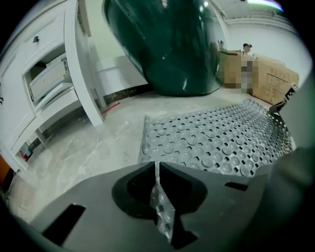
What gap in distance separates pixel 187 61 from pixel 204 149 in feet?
1.337

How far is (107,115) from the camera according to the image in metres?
0.409

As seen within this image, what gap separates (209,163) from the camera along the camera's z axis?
11.1cm

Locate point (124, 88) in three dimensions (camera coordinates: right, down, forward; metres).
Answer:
(-0.340, -0.392, 0.677)

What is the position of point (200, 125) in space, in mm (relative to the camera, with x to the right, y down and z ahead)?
(126, -4, 202)

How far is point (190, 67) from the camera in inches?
12.35

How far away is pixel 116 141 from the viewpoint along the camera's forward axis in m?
0.206

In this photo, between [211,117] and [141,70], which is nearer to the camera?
[211,117]

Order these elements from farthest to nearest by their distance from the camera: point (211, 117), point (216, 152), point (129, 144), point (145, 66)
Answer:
1. point (145, 66)
2. point (211, 117)
3. point (129, 144)
4. point (216, 152)

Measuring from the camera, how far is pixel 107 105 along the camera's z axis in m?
0.620

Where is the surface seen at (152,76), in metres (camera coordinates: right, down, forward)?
(-0.034, -0.322, 0.425)

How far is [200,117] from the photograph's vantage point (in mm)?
238

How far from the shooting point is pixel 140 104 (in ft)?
1.502

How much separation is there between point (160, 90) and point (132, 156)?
0.486m

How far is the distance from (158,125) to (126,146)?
0.371 ft

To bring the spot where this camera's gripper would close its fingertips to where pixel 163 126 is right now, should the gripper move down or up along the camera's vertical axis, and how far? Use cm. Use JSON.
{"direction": "up", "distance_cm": 5.3}

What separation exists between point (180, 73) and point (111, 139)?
45.4 cm

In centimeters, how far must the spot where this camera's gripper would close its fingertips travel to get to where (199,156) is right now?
7.5

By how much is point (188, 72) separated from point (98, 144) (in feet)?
1.726

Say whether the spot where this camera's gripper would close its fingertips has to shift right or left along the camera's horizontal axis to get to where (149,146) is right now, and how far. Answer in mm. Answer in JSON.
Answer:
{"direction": "left", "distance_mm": 28}

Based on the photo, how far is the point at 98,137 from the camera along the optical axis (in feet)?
0.767

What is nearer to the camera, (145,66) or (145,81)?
(145,66)

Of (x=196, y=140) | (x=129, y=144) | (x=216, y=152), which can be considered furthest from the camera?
(x=129, y=144)

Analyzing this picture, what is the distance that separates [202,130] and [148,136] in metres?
0.149

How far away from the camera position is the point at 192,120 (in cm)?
22.6

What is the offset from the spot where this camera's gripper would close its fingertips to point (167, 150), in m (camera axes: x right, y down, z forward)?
(0.012, -0.002, 0.043)

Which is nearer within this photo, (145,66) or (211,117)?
(211,117)
